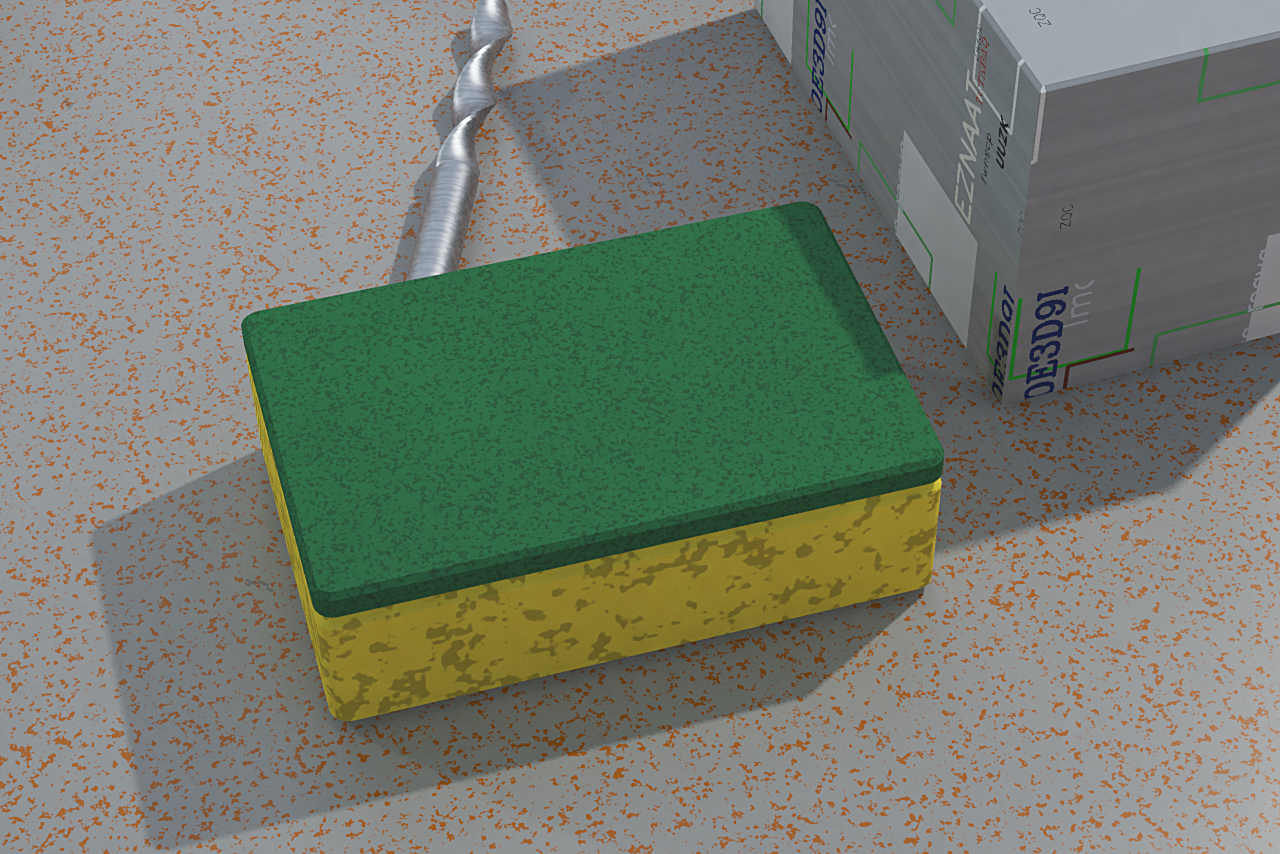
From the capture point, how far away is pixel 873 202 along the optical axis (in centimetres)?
51.7

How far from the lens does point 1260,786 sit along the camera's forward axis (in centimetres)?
41.7

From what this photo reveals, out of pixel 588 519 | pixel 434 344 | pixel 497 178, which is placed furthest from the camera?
pixel 497 178

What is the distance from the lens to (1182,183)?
450 millimetres

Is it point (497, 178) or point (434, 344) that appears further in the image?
point (497, 178)

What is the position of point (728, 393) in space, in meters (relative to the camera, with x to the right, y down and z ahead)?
(0.015, -0.006, 0.433)

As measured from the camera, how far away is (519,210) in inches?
20.34

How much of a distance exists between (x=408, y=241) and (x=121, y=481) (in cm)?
8.0

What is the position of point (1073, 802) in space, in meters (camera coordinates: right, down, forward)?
(0.069, 0.060, 0.415)

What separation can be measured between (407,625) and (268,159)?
0.489 feet

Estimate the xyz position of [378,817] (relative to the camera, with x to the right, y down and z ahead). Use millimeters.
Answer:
(-42, 62, 415)

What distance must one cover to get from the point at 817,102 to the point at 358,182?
0.10 m

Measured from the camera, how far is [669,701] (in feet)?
1.41

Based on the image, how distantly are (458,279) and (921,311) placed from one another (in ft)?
0.31

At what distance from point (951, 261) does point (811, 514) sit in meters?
0.08

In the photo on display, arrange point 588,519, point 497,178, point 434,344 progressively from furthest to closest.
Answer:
point 497,178
point 434,344
point 588,519

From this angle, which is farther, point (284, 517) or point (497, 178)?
point (497, 178)

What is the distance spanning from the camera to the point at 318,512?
0.42 metres

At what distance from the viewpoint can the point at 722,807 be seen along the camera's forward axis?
0.41 m

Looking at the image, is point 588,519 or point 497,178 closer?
point 588,519

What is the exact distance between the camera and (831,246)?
18.04 inches

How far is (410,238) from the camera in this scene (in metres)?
0.51

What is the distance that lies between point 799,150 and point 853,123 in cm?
1.6
